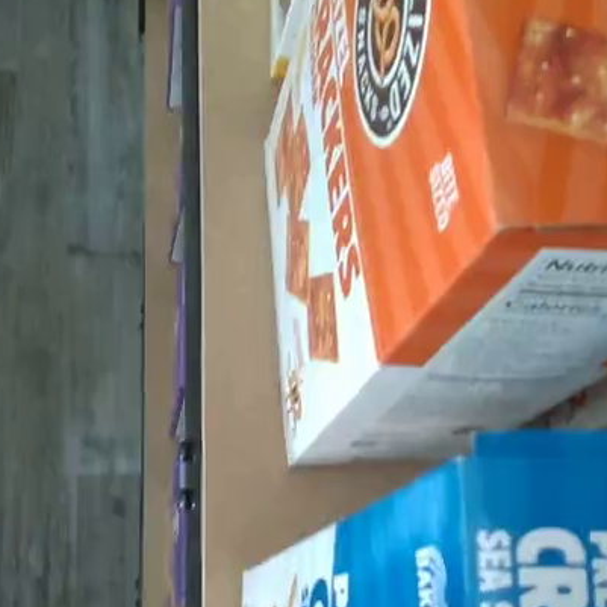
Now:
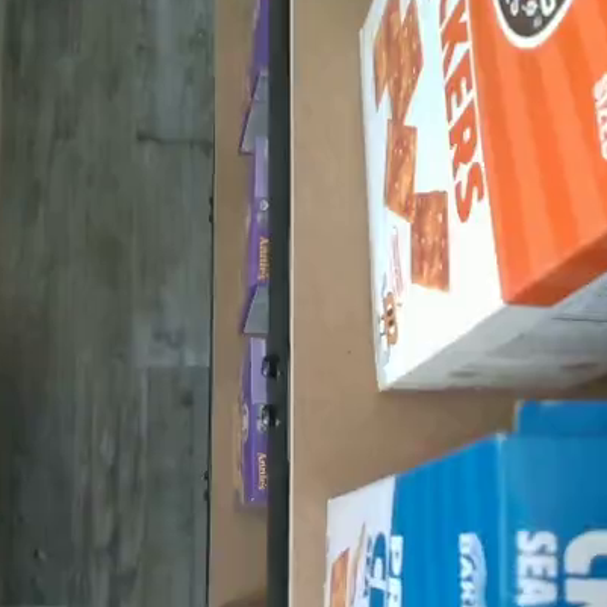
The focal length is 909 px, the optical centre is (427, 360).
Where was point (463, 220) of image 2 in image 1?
[346, 296]
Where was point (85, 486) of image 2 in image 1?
[12, 601]
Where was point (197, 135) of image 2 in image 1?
[127, 246]
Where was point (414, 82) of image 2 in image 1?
[304, 182]
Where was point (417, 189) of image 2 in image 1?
[310, 274]
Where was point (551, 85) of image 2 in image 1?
[401, 174]
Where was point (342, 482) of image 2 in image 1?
[255, 554]
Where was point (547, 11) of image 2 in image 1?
[395, 115]
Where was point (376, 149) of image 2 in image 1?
[279, 243]
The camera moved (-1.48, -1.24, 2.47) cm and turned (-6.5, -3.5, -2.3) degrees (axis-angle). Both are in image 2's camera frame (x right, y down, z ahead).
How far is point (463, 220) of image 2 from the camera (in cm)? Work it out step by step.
In image 1: (346, 296)
Lens distortion: small
Without the rotation = (346, 296) rotated by (6.5, 3.5, 2.3) degrees = (406, 189)
Disparity in x = 406 − 463 = -57 px
Pixels from centre = 406 − 427 = -21 px
Depth = (focal length × move right − pixels from centre × move ahead) ÷ disparity = (909 × (-1.48) − (-21) × 2.47) ÷ (-57) = (-1345.32 − (-51.87)) ÷ (-57) = -1293.45 ÷ (-57) = 22.7 cm
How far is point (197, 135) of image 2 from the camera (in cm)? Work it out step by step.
In image 1: (127, 246)
Lens distortion: small
Without the rotation = (127, 246) rotated by (6.5, 3.5, 2.3) degrees = (189, 131)
Disparity in x = 189 − 197 = -8 px, too small to triangulate
Depth ≈ 106.4 cm
